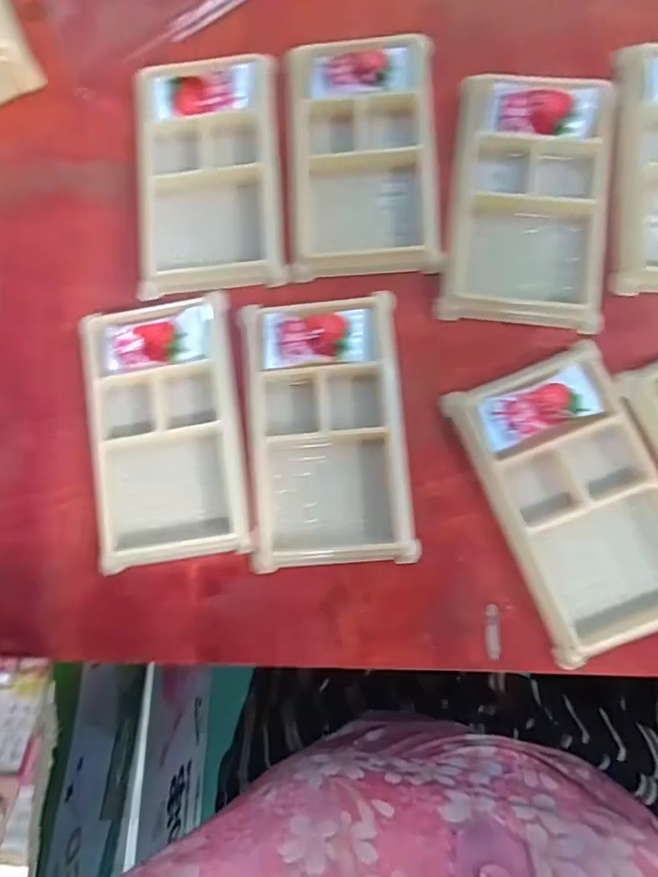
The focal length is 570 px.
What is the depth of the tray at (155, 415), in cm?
29.6
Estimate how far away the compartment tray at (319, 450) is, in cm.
28.9
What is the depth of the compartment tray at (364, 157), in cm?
31.6
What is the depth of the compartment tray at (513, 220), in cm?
29.8
